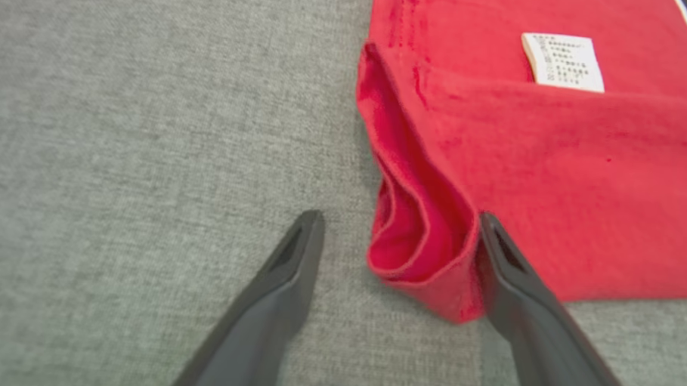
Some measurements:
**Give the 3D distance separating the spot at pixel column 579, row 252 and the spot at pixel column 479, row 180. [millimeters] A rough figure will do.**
34 millimeters

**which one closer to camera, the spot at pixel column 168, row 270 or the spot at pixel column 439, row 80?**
The spot at pixel column 168, row 270

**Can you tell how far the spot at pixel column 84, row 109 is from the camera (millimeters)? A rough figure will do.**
101 millimeters

